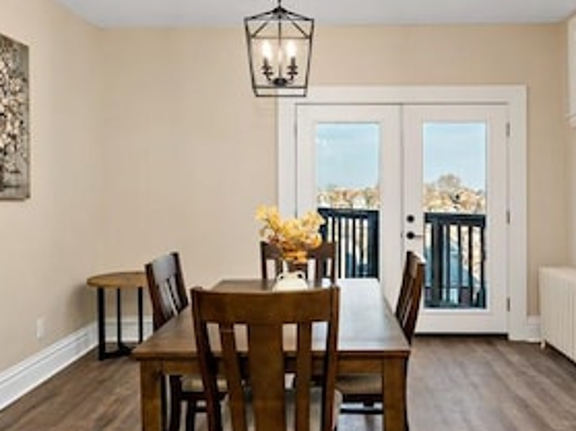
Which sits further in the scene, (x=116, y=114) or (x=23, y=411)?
(x=116, y=114)

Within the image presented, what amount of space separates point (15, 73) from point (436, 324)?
12.0 feet

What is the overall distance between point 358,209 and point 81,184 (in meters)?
2.19

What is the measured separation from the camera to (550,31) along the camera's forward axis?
5.37 meters

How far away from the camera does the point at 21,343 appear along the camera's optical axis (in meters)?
4.29

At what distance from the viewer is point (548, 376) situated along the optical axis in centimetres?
441

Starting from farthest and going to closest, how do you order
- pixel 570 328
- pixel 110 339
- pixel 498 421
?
pixel 110 339 → pixel 570 328 → pixel 498 421

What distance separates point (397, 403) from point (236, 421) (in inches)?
20.7

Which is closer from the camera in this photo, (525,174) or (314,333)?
(314,333)

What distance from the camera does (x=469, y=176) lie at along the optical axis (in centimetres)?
546

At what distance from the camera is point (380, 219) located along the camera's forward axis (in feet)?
18.0

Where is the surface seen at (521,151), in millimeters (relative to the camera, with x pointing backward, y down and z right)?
(-5385, -522, 1906)

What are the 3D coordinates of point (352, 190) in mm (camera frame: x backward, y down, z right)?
(-5514, -206, 535)

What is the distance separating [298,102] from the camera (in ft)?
18.1

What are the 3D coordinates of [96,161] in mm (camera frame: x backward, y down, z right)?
(-5513, -437, -1545)

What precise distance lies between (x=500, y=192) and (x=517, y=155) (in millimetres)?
330

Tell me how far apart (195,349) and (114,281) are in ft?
9.66

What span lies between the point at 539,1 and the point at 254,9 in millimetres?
2059

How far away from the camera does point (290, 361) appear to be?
2.16 meters

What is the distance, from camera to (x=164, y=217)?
562 centimetres

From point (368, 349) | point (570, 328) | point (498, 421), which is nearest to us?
point (368, 349)

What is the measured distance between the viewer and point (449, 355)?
4.98 m
